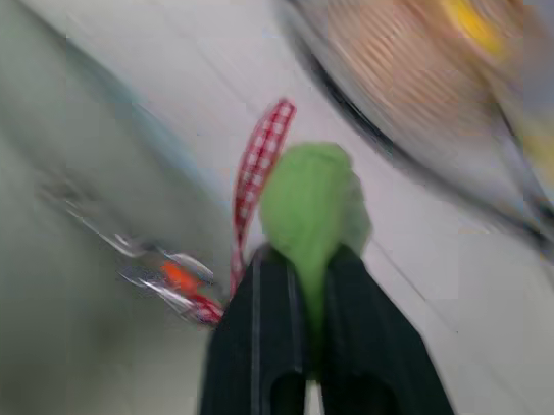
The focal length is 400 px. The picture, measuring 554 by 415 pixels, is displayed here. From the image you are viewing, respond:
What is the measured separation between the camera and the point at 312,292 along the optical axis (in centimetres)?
7.5

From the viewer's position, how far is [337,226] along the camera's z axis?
8.3 cm

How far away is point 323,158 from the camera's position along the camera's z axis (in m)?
0.090

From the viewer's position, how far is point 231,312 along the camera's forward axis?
0.220 feet

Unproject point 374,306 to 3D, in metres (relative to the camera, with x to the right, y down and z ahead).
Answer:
(0.017, 0.017, 0.069)

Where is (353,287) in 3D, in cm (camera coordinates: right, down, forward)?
(1.3, 1.4, 7.1)

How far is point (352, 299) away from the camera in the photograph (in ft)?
0.226

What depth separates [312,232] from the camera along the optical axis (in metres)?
0.079

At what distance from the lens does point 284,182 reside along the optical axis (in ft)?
0.281

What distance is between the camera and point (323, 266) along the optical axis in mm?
77

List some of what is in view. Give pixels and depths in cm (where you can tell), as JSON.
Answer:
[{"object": "green plush keychain", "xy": [314, 203], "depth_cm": 8.2}, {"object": "red-and-white checked ribbon", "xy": [259, 165]}]
